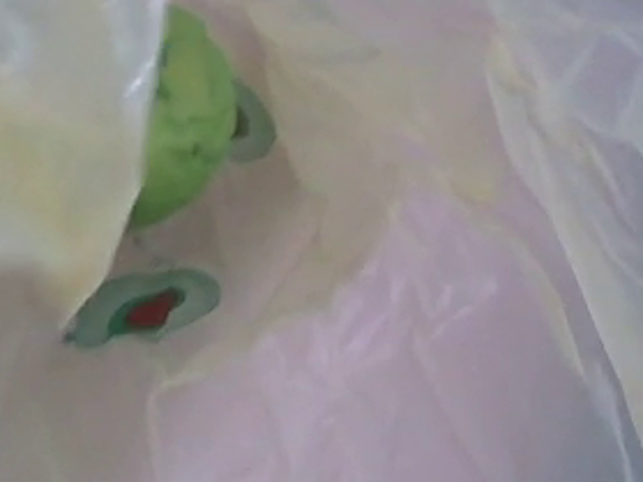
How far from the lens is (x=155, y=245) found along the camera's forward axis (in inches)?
12.81

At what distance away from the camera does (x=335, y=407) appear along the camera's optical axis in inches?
13.58

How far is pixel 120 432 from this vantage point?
0.288 metres

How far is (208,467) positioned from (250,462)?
0.018 meters

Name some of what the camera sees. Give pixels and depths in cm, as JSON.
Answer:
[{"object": "green fruit", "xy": [185, 116], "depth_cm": 26.8}]

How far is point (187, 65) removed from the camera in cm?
27.2

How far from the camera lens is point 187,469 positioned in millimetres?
301

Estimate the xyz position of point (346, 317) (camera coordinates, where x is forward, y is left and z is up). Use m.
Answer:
(0.362, -0.009, -0.030)

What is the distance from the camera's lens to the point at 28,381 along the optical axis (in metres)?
0.266

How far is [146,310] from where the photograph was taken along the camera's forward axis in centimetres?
31.3

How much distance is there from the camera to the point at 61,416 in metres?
0.273

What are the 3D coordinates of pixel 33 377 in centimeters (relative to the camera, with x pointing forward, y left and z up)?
(26.9, 8.7, -4.1)
